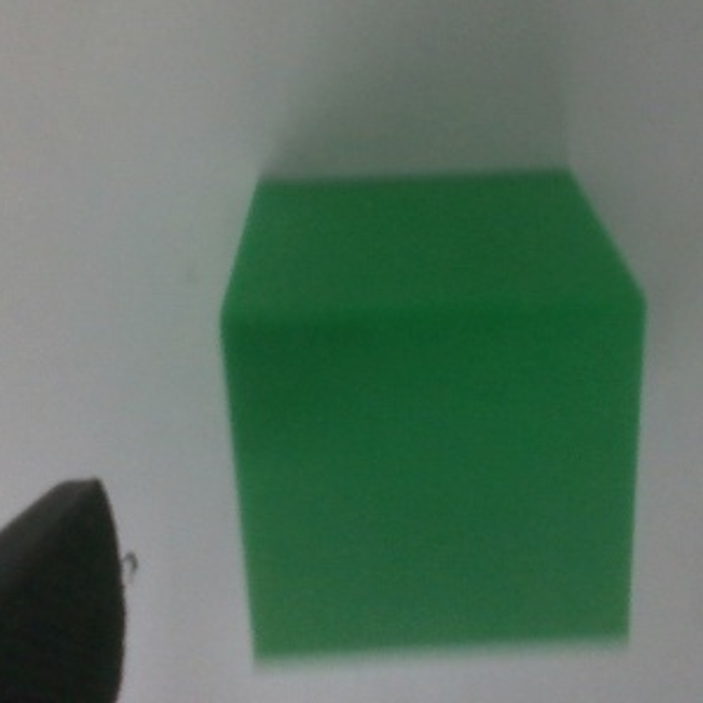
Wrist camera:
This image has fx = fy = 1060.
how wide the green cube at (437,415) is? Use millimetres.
Around 48 millimetres.

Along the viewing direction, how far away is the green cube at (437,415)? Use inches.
Around 4.6 inches.

